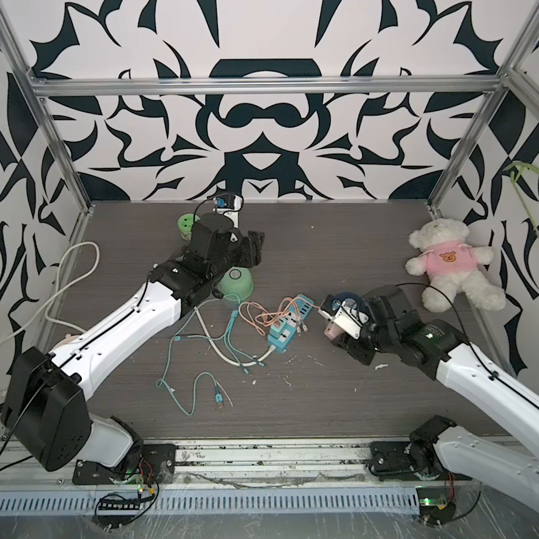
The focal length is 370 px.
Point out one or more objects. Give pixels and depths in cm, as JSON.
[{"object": "teal charging cable", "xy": [216, 317], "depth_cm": 94.7}]
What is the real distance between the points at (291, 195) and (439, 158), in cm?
47.0
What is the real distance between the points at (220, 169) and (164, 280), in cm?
66.3
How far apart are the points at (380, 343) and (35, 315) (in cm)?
83.6
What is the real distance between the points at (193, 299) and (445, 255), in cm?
75.1
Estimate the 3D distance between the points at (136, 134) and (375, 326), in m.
0.82
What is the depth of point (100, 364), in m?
0.45
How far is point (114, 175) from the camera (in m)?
1.18
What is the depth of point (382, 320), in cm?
63.8
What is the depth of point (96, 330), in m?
0.48
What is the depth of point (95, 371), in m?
0.44
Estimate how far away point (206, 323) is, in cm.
94.5
